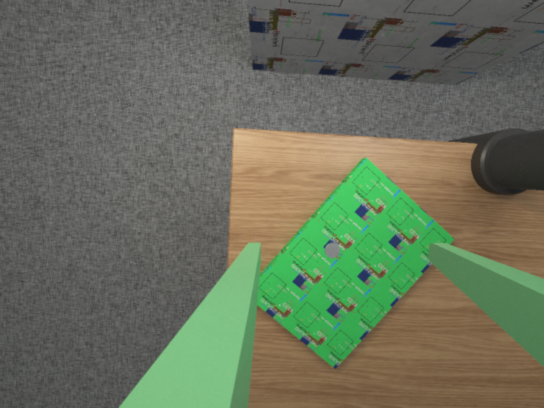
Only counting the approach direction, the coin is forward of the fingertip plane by 0.238 m.
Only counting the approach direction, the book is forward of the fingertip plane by 0.239 m.
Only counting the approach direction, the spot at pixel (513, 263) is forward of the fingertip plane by 0.264 m.
